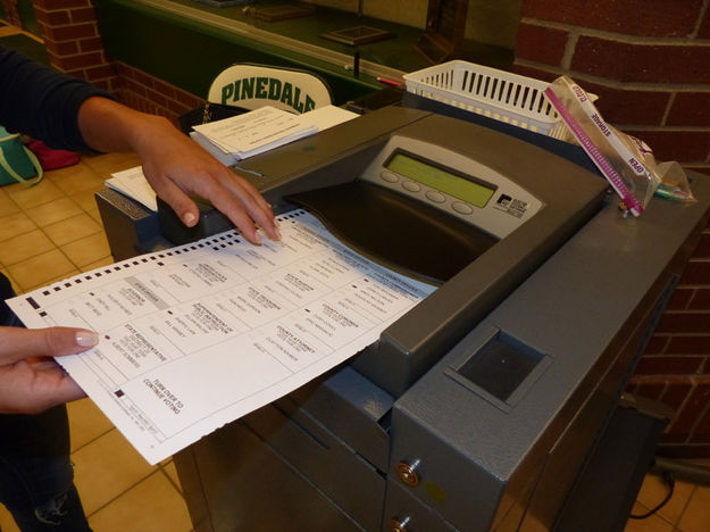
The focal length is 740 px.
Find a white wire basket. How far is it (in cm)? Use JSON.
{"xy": [490, 94], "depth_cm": 97.4}
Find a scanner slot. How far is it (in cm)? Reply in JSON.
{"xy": [397, 229], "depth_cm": 76.5}
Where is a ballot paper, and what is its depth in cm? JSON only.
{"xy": [219, 326], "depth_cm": 66.2}
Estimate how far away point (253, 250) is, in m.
0.76
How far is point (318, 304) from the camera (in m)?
0.69
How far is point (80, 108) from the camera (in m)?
0.90
